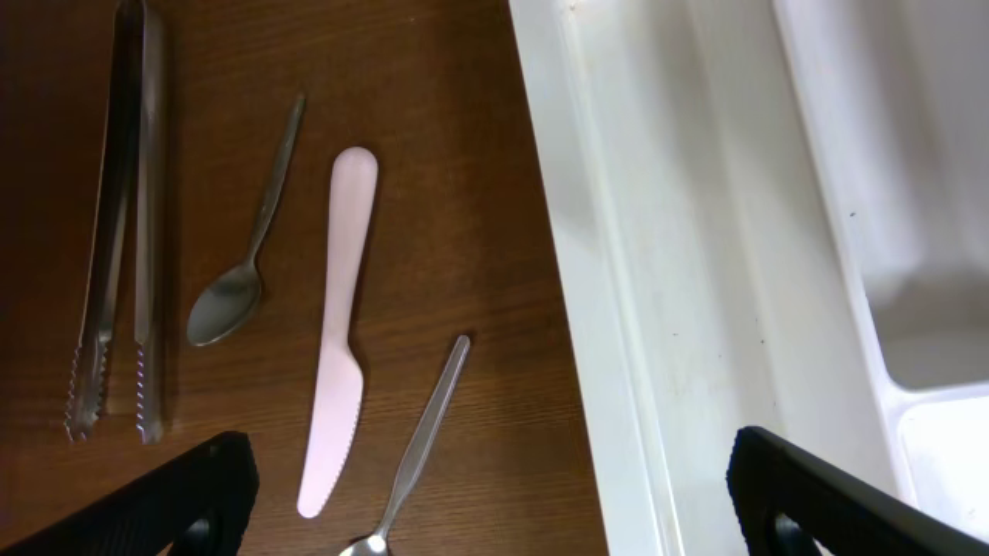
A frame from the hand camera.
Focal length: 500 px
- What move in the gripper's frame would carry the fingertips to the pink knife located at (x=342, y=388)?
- left by 7.2 cm, then down by 7.8 cm, then forward by 11.9 cm
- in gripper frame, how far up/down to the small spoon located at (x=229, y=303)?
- down by 5.0 cm
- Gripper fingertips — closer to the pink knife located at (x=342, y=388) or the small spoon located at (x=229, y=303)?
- the pink knife
